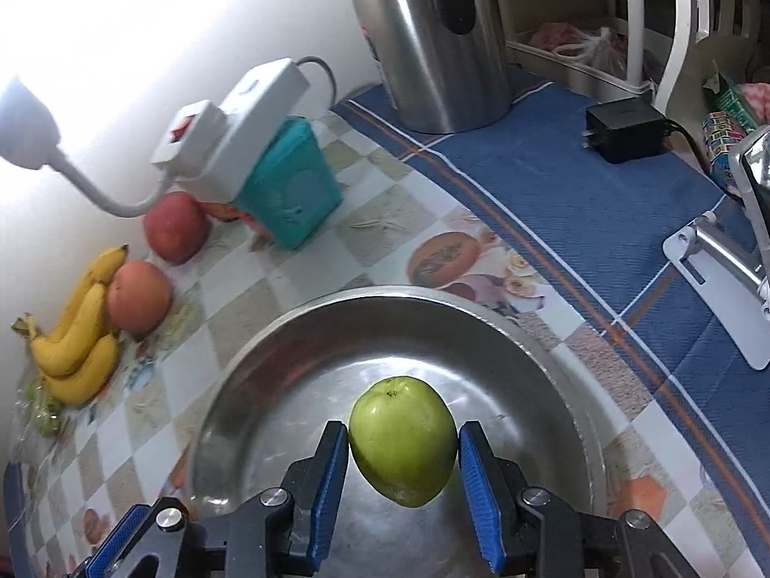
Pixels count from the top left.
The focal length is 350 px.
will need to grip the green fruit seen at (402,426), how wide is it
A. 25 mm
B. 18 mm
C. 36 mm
C
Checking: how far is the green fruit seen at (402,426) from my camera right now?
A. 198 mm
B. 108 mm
B
